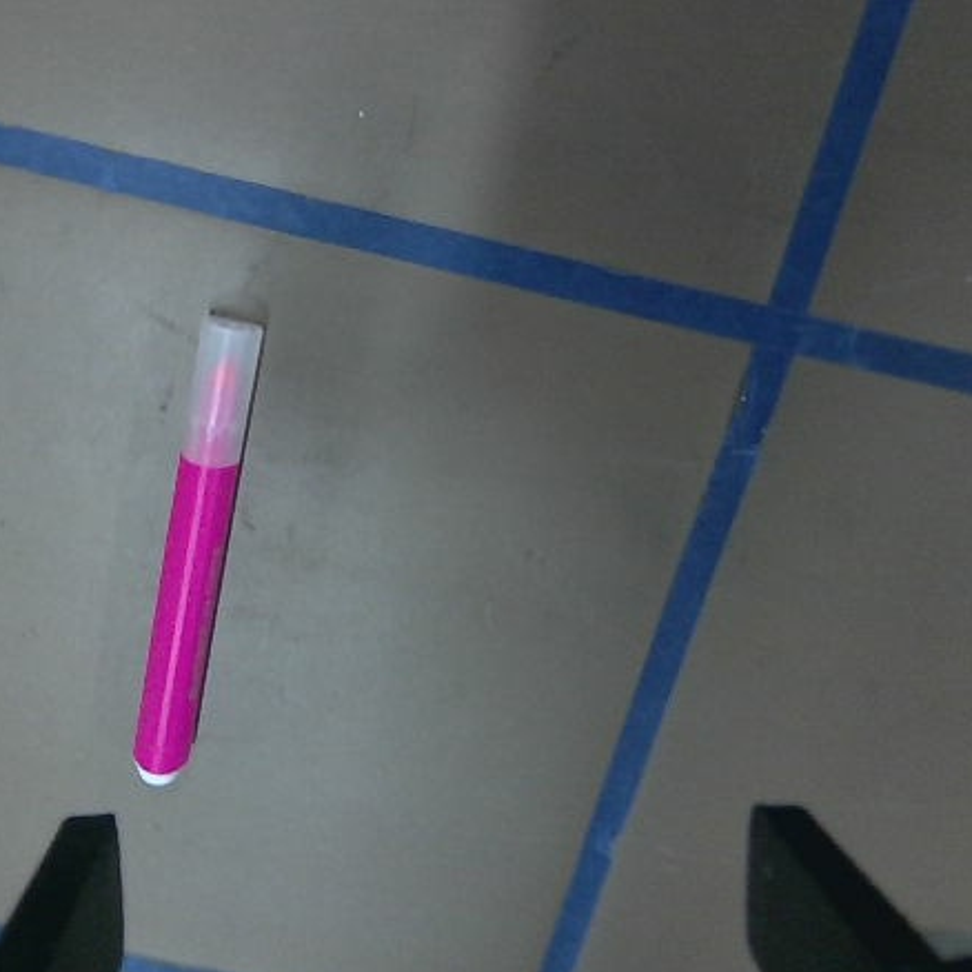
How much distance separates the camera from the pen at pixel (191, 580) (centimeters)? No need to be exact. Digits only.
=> 27
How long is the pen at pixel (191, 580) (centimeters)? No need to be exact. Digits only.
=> 13
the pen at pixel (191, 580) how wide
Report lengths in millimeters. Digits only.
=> 17
